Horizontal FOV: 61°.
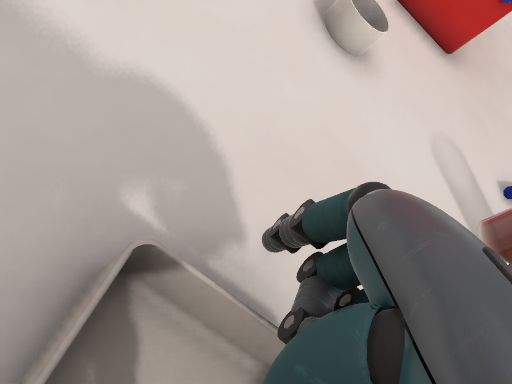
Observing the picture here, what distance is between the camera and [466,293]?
0.086 m

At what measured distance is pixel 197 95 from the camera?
27.9cm

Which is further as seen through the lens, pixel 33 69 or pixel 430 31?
pixel 430 31

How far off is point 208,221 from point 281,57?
0.176 metres

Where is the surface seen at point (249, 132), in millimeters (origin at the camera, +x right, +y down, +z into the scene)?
(-4, -40, 294)

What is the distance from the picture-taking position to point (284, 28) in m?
0.377

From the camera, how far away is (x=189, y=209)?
0.238 meters

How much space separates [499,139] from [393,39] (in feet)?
0.690

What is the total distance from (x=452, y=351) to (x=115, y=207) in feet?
0.564

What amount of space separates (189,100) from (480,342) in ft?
0.751

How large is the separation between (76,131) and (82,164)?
1.9 centimetres

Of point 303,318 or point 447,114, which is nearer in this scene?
point 303,318

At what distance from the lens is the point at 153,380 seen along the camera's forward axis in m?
0.186

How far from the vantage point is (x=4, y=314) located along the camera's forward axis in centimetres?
16.7

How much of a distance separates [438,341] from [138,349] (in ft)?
0.468

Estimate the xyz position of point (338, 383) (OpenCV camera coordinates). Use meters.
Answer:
(0.018, 0.041, 0.092)

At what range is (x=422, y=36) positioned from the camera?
575mm

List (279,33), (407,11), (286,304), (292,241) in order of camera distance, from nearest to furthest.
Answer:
1. (292,241)
2. (286,304)
3. (279,33)
4. (407,11)

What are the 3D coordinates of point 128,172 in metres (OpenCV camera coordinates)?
(-0.066, -0.010, 0.226)

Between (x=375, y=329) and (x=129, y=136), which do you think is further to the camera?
(x=129, y=136)

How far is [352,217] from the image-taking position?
0.130m

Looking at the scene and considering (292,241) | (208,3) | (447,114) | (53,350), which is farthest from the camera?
(447,114)

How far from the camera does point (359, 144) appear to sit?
1.213 feet
